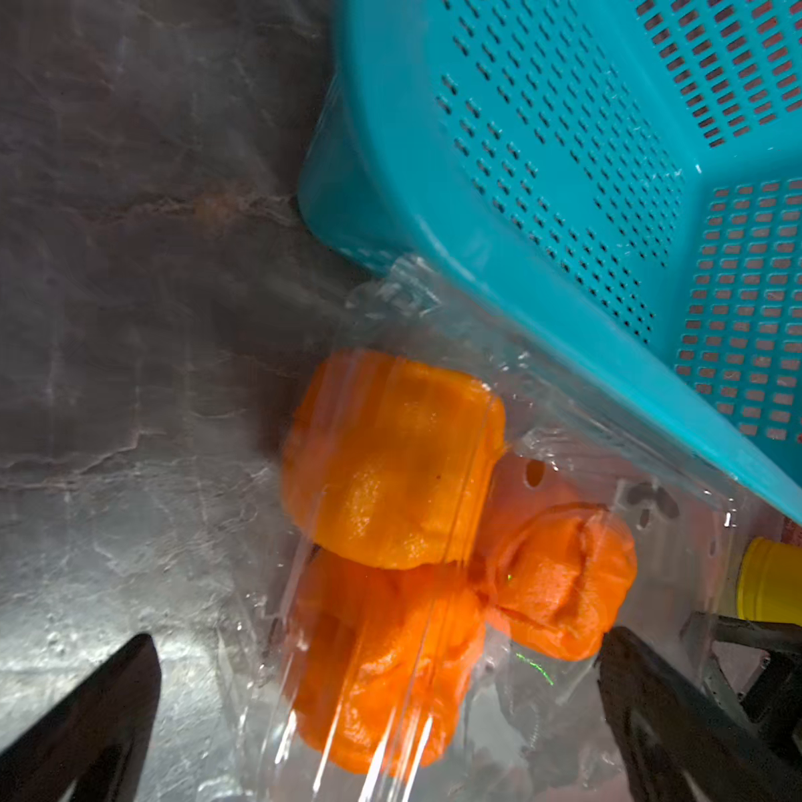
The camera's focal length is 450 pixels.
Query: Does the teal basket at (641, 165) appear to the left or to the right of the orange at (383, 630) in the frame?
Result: right
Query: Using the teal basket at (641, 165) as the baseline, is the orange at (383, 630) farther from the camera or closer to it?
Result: closer
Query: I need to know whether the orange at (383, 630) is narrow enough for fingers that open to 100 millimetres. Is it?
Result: yes
